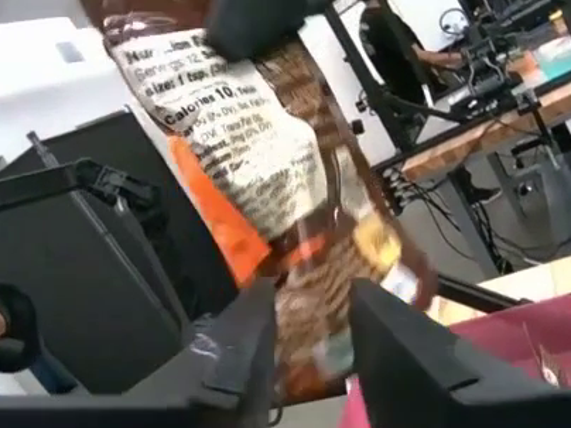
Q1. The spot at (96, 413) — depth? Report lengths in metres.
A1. About 0.034 metres

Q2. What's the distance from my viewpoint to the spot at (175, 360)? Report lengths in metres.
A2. About 0.066 metres

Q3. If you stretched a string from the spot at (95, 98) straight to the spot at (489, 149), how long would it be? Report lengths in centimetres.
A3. About 298.1 centimetres

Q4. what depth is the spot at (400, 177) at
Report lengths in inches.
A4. About 64.7 inches

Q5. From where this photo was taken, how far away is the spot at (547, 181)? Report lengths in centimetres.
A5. About 238.1 centimetres

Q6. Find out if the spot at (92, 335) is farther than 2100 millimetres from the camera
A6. Yes

